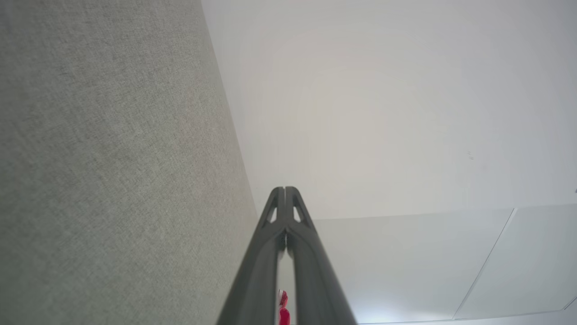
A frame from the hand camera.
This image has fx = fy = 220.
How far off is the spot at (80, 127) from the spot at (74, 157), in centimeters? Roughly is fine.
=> about 2 cm
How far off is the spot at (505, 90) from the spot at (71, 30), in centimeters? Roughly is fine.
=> about 66 cm
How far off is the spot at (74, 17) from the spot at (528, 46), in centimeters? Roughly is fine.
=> about 66 cm
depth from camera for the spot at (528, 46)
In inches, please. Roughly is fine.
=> about 15 in
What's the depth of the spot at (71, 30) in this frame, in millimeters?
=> about 129 mm
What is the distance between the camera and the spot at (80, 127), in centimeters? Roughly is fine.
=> about 13 cm
